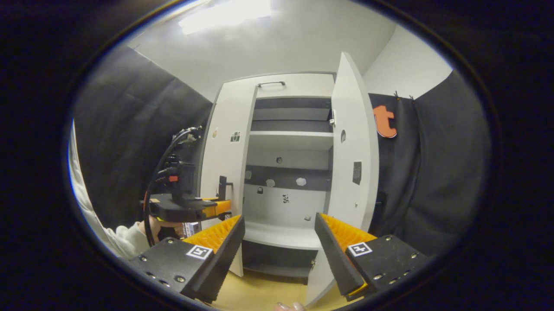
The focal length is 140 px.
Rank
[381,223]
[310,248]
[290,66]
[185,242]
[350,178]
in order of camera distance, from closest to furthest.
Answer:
[185,242]
[350,178]
[310,248]
[381,223]
[290,66]

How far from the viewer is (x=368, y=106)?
15.5 cm

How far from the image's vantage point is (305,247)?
1.198ft

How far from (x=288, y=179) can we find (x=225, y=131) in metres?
0.446

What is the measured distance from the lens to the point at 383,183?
2.157 ft

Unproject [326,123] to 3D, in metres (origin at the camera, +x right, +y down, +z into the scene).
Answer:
(0.251, -0.207, 0.664)

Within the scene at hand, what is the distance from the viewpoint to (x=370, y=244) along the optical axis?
6.1 centimetres

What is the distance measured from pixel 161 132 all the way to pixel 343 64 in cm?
96.8

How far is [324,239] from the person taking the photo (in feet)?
0.352

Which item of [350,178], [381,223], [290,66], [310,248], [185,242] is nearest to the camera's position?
[185,242]

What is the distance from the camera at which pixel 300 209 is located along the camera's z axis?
2.229 feet

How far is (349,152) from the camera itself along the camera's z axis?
0.232 m

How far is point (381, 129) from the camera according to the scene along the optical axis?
2.327 ft

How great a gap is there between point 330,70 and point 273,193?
1943 mm

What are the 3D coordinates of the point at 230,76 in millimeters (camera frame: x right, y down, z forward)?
(-704, -1371, 1603)

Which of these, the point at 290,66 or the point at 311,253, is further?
the point at 290,66

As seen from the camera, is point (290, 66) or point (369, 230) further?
point (290, 66)

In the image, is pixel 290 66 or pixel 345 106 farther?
pixel 290 66

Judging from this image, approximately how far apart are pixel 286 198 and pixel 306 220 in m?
0.177

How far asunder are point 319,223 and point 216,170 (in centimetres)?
34.2

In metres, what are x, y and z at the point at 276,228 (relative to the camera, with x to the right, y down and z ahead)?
(-0.008, 0.382, 0.593)

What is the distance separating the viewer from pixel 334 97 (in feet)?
1.129

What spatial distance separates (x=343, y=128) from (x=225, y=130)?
1.098 ft
